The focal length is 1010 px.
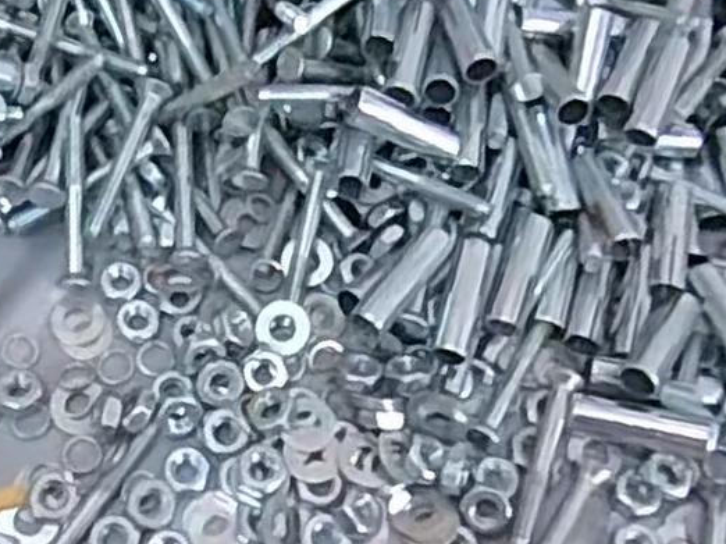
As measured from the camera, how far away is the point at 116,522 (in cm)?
27.4

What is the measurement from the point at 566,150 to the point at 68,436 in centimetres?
18.5

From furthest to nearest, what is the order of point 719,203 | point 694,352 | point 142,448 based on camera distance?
point 719,203 > point 694,352 > point 142,448

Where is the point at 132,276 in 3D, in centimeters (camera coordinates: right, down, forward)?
(-7.2, 0.1, 31.0)

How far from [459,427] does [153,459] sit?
0.089 metres

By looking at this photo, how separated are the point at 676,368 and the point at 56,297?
0.617 ft

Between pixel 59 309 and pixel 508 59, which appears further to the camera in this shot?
pixel 508 59

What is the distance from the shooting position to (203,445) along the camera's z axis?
29.0cm

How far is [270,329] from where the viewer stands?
310mm

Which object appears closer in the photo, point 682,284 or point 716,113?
point 682,284

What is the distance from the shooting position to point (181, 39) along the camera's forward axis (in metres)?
0.329

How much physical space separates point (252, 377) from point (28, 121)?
11.2 centimetres

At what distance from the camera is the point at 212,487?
28.6cm

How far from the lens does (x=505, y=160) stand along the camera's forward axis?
0.337 m

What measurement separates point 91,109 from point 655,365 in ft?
0.637

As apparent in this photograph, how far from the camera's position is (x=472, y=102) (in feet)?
1.119

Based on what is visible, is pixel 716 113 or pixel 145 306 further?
pixel 716 113

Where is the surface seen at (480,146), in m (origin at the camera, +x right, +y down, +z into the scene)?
(0.038, -0.041, 0.334)

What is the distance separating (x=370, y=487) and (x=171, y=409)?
0.061 m

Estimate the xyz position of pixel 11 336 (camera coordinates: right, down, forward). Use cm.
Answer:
(-10.6, 1.9, 29.7)

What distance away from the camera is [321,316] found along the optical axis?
0.321 metres

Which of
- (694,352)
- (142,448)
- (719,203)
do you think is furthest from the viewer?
(719,203)

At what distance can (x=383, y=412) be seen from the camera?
0.971ft
